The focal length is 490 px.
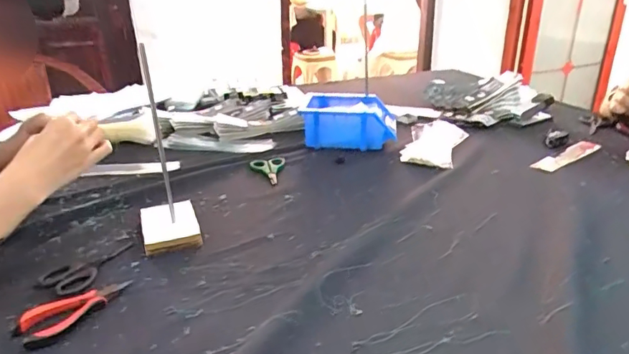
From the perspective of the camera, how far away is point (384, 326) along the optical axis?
0.49 metres

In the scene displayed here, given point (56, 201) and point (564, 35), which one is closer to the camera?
point (56, 201)

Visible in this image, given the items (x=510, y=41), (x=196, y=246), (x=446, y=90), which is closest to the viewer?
(x=196, y=246)

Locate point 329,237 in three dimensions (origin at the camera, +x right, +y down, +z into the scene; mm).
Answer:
(20, 80, 642)

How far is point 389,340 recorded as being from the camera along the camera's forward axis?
1.551 ft

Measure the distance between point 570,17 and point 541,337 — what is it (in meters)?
2.56

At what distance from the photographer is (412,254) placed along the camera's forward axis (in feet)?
2.01

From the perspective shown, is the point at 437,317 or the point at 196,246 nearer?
the point at 437,317

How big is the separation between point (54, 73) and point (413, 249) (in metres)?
1.84

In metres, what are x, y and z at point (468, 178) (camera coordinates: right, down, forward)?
(0.256, 0.003, 0.808)

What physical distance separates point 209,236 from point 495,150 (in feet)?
1.88

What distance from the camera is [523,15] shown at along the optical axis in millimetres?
2406

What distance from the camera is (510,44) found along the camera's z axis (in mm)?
2451

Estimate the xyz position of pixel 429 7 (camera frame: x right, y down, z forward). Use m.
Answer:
(0.581, -0.853, 2.448)

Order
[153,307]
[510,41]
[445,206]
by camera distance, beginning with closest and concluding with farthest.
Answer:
[153,307] < [445,206] < [510,41]

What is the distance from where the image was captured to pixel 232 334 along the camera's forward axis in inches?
18.78

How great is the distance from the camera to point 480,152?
0.92m

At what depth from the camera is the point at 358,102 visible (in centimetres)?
97.0

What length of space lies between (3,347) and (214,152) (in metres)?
0.51

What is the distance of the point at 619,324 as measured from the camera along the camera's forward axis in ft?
1.57

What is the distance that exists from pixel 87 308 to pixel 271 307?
19.3cm

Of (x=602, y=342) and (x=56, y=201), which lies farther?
(x=56, y=201)

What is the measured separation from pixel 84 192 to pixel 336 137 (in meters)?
0.43
